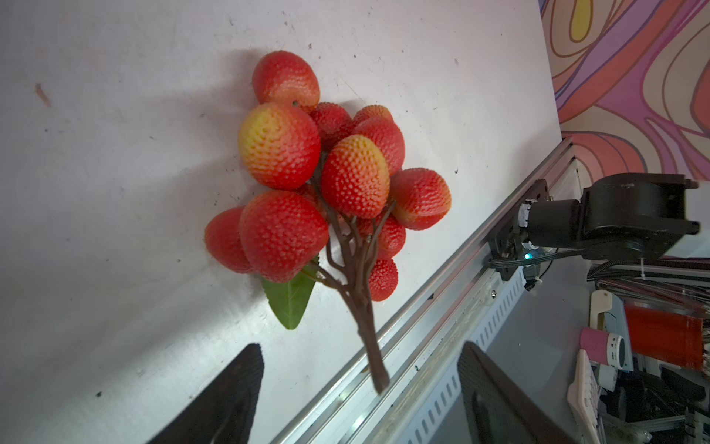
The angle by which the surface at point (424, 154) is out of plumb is 90 degrees.
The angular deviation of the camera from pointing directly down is 34 degrees.
